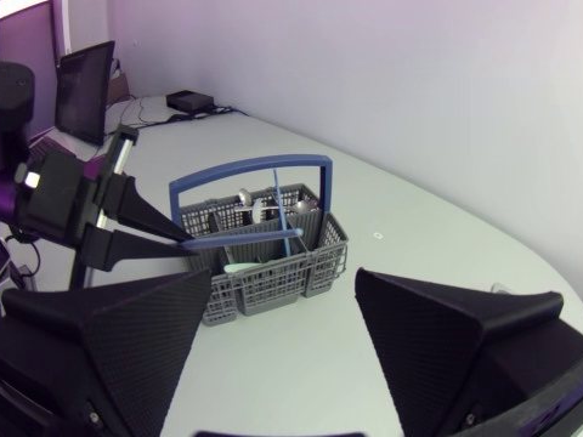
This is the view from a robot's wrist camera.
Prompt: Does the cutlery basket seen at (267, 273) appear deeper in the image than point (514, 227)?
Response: Nope.

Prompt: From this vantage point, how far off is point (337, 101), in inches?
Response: 30in.

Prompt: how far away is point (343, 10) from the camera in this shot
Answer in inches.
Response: 23in.

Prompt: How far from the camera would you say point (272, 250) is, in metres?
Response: 0.43m.

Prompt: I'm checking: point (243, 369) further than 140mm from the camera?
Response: Yep.

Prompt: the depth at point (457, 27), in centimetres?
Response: 43cm.

